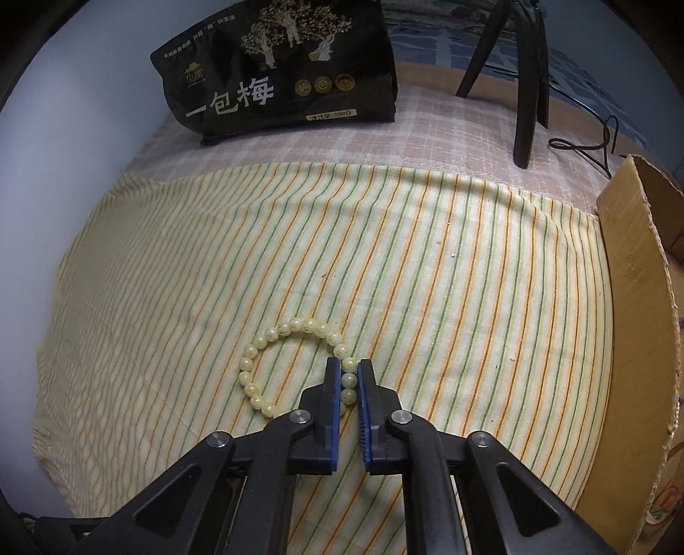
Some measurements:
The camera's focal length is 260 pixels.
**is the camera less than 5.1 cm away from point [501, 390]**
No

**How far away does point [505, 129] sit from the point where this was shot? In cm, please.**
18.2 cm

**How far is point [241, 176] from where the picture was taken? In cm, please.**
19.5 cm

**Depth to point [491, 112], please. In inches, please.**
7.7 in

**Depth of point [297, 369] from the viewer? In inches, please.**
5.1 in

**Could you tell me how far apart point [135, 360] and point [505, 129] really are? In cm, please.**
38.1 cm

